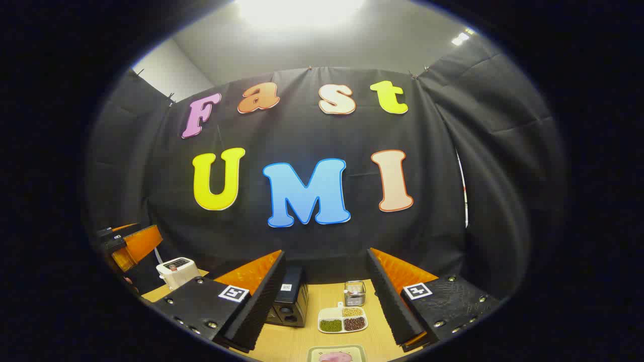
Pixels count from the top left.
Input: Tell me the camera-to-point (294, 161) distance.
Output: Roughly 665mm.
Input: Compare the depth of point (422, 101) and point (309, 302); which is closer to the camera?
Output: Point (309, 302).
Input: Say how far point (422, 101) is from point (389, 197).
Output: Roughly 699mm.
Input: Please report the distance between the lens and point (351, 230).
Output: Roughly 646mm.
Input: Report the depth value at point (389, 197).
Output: Roughly 653mm.
